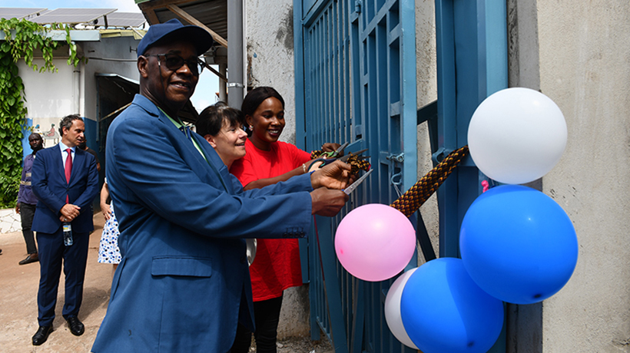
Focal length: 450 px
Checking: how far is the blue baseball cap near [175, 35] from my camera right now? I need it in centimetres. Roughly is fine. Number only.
139
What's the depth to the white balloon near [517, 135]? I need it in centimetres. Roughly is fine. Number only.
93
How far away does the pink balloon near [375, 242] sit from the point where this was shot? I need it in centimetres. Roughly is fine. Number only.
117
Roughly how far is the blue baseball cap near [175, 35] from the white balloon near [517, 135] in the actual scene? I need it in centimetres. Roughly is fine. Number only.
103
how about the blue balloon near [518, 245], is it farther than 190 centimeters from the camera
No.
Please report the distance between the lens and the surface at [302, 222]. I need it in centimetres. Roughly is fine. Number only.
139
